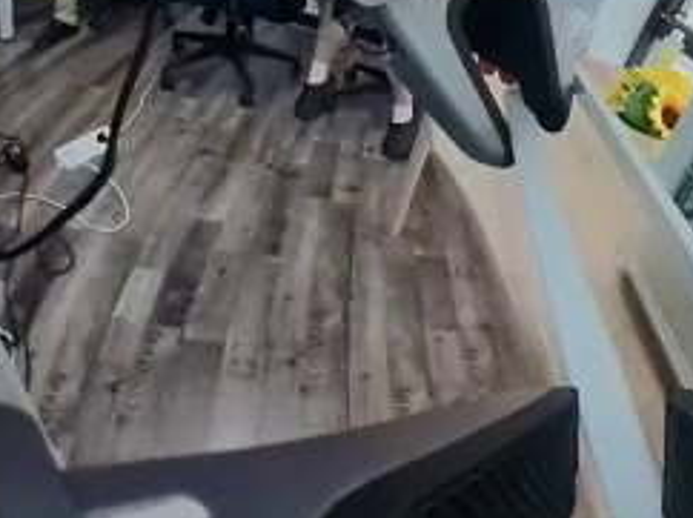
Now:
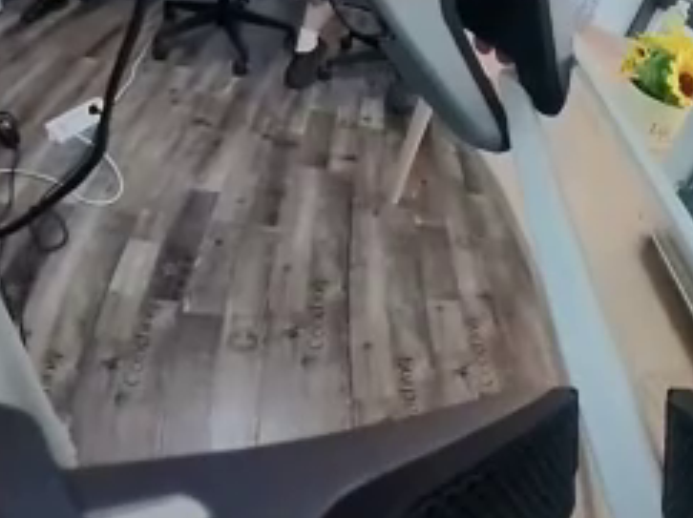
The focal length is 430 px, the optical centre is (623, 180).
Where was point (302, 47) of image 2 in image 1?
[312, 79]
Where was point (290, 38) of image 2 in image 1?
[297, 70]
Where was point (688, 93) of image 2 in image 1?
[670, 126]
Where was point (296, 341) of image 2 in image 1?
[295, 370]
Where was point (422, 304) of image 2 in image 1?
[421, 335]
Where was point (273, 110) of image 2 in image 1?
[278, 141]
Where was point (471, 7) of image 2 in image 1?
moved
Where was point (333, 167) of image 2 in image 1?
[335, 198]
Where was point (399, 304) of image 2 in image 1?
[398, 334]
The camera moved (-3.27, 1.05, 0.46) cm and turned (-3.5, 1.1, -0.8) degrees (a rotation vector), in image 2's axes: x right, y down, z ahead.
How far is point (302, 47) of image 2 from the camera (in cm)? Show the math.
In image 1: (312, 79)
Lens distortion: too large to triangulate
Depth ≈ 160.1 cm
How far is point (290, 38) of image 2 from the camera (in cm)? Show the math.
In image 1: (297, 70)
Lens distortion: too large to triangulate
Depth ≈ 175.7 cm
